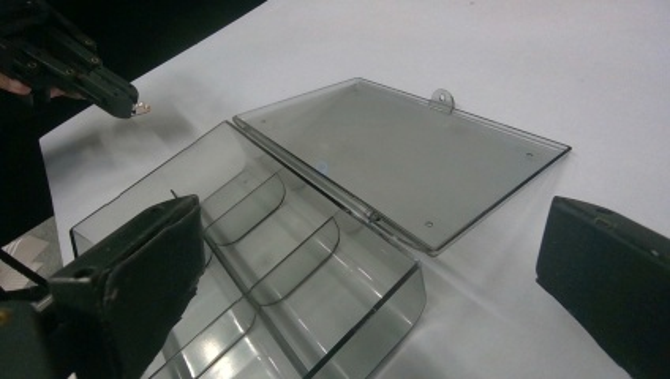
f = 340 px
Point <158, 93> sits 43.7 cm from the camera.
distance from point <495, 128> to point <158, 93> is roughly 40.1 cm
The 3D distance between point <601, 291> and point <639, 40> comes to 26.4 cm.
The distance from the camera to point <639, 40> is 24.0 cm.
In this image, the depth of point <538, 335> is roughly 14.0 cm.
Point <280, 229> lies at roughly 21.9 cm from the camera.
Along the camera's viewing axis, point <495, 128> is 22.4 cm out.
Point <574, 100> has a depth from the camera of 22.0 cm.
